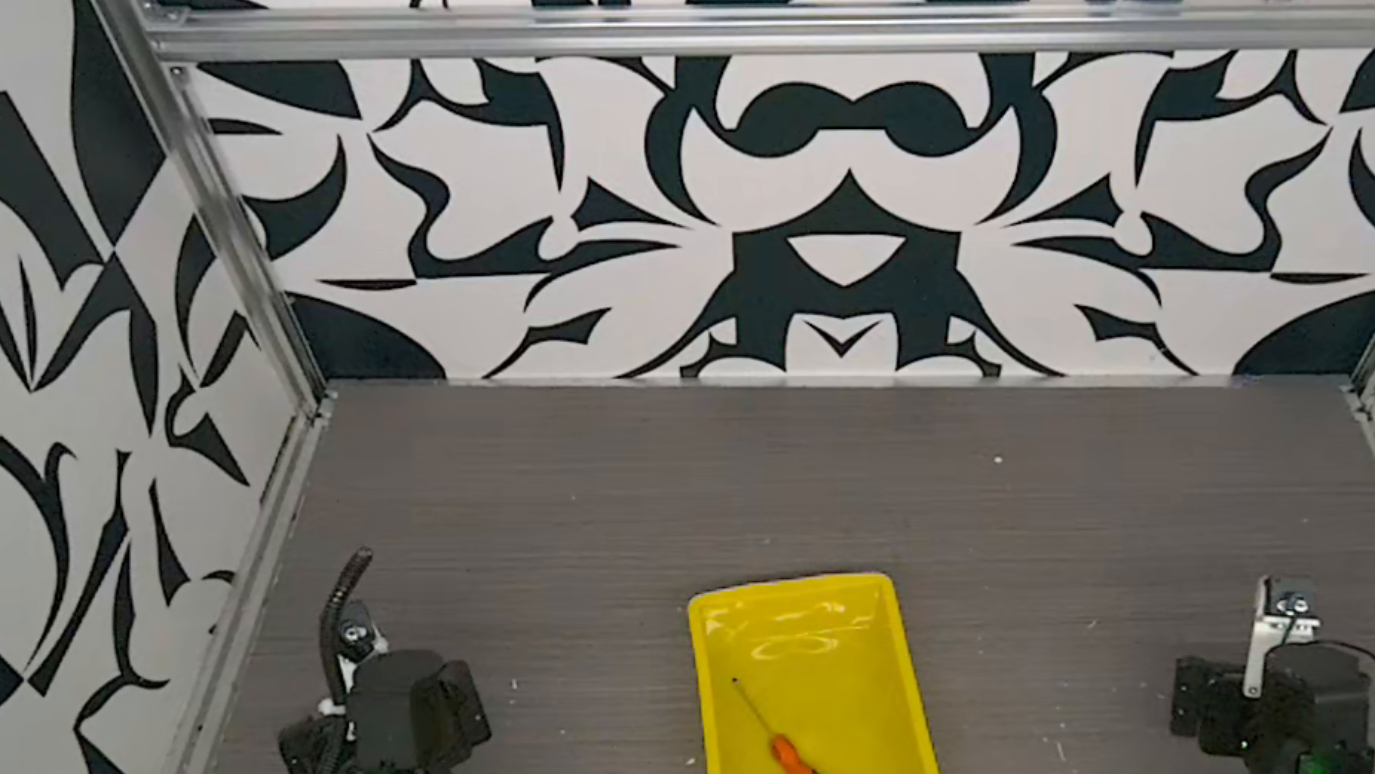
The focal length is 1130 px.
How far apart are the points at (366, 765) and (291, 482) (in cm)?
61.6
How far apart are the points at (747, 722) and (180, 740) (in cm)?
52.3
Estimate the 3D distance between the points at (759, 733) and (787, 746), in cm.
3.2
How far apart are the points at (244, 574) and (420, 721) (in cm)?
54.4
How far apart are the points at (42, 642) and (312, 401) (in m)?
0.461
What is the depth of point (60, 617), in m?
0.877
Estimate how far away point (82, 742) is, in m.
0.902
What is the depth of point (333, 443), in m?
1.226
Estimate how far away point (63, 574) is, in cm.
88.4
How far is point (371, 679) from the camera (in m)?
0.710
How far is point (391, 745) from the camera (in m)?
0.697
